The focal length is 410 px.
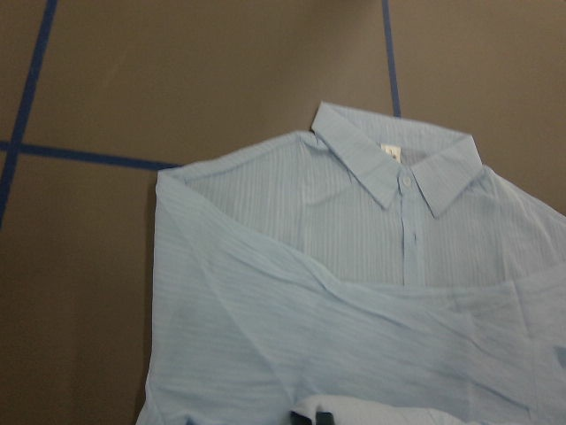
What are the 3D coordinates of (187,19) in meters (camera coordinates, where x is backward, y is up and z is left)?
(-0.453, 0.215, 0.105)

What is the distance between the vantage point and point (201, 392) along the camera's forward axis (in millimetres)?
320

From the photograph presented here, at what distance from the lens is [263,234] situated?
1.251ft

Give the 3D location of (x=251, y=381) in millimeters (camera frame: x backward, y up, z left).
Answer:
(-329, -133, 26)

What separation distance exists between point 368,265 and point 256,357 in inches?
5.31

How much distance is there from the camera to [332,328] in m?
0.355

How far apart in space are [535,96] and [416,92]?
0.205 meters

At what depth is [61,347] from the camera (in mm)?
325

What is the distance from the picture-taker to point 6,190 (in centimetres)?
34.8

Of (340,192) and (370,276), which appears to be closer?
(370,276)

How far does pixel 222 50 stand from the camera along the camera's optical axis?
454mm

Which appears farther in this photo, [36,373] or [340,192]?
[340,192]

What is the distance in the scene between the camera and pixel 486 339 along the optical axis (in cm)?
40.8

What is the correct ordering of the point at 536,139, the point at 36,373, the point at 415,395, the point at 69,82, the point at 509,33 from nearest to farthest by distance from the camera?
the point at 36,373 → the point at 415,395 → the point at 69,82 → the point at 536,139 → the point at 509,33

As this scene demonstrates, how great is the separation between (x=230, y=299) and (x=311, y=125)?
21.6cm

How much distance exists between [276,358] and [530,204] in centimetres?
36.3

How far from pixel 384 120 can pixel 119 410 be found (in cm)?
38.7

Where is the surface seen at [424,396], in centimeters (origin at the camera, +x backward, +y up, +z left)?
(-37.2, -16.4, -12.8)

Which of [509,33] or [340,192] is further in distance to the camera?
[509,33]

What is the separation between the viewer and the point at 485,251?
0.459 m

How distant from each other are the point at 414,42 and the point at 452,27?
79 millimetres

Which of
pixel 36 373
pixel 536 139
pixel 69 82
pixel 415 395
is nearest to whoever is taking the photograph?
pixel 36 373

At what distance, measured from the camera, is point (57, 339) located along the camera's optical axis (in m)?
0.327
